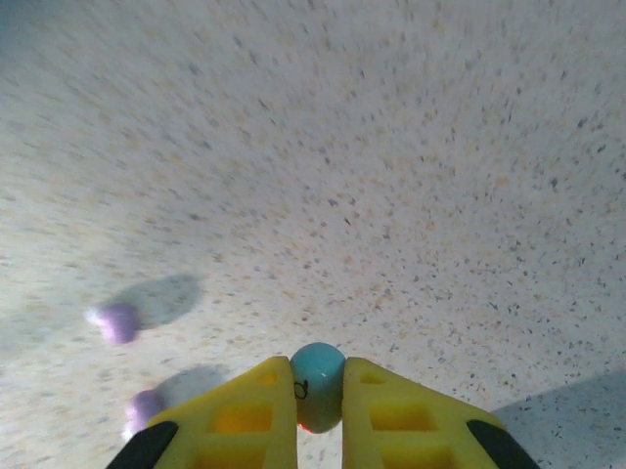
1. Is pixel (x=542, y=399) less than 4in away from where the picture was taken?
no
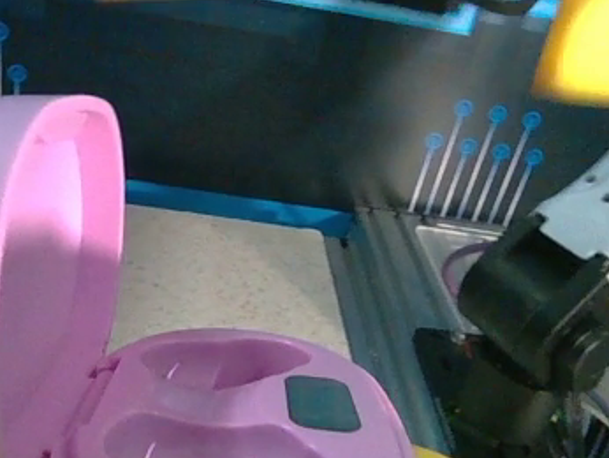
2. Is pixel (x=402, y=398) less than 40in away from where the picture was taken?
yes
